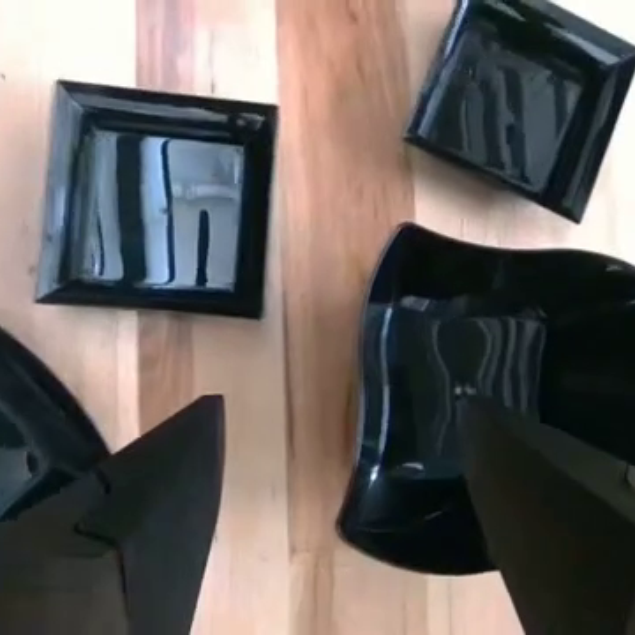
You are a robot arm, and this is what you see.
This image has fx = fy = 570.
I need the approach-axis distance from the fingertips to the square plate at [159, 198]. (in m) 0.070
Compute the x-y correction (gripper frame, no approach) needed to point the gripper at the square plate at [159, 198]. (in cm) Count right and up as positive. [-5.1, 3.0]
